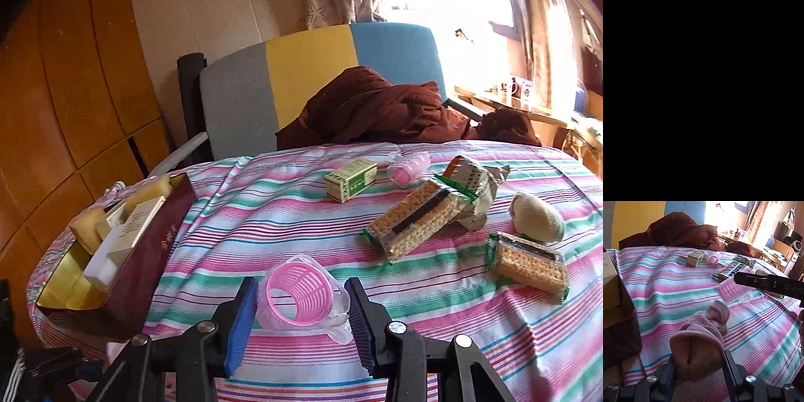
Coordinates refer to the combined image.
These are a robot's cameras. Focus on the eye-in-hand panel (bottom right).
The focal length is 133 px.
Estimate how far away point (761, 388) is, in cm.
6.5
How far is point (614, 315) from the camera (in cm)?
15.2
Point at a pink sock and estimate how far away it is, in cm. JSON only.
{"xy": [698, 348], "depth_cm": 10.3}
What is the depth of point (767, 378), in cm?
14.8
